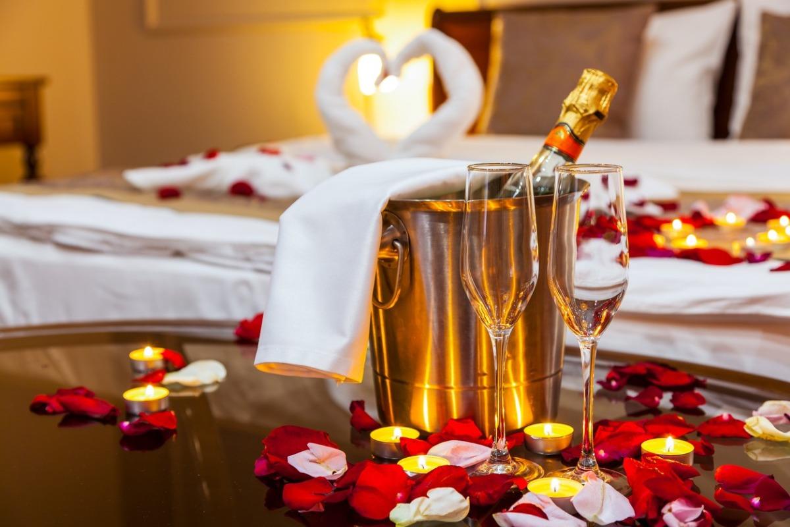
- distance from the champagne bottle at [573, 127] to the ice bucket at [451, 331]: 21.0 centimetres.
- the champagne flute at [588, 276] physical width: 5.7 centimetres.
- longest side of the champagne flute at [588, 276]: 22.8 centimetres.
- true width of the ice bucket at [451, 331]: 20.1 centimetres.
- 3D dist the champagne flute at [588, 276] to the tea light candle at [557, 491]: 15.6 centimetres.
